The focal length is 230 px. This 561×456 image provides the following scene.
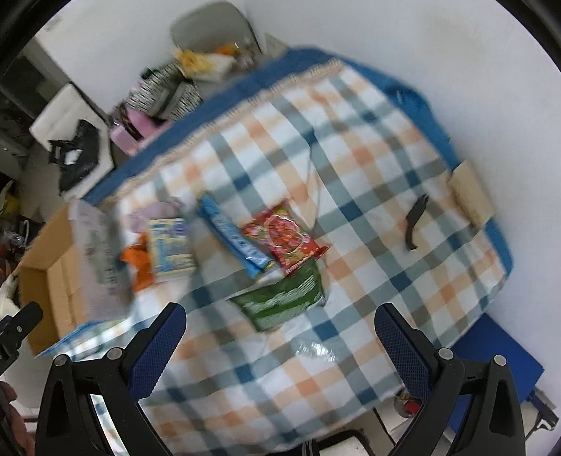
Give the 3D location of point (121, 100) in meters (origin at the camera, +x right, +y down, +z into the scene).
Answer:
(-0.885, -0.732, 0.888)

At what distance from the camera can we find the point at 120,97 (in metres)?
0.866

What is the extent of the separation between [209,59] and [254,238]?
38.73 inches

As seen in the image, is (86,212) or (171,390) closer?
(171,390)

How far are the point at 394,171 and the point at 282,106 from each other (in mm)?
233

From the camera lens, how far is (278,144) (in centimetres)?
36.4

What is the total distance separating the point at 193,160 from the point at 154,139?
0.156 metres

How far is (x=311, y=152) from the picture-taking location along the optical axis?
14.06 inches

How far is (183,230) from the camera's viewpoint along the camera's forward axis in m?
0.335

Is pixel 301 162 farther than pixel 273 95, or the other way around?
pixel 273 95

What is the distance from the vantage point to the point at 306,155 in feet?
1.161

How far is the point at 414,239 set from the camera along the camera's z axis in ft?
1.067

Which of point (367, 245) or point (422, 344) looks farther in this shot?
point (367, 245)

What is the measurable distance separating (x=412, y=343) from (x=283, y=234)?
0.834ft

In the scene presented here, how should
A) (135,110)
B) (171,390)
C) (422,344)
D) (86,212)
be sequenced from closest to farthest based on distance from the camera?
(422,344) < (171,390) < (86,212) < (135,110)

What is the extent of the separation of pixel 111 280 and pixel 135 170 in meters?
0.240

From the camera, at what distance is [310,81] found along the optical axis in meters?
0.394

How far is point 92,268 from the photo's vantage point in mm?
283

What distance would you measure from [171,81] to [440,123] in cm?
109.2

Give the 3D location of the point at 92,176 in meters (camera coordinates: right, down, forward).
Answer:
(-0.939, -0.275, 0.820)

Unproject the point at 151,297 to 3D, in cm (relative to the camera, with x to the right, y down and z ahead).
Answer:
(-21.6, 11.5, 32.4)

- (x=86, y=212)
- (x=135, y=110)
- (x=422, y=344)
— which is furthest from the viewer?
(x=135, y=110)

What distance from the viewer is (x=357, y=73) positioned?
37.6 cm
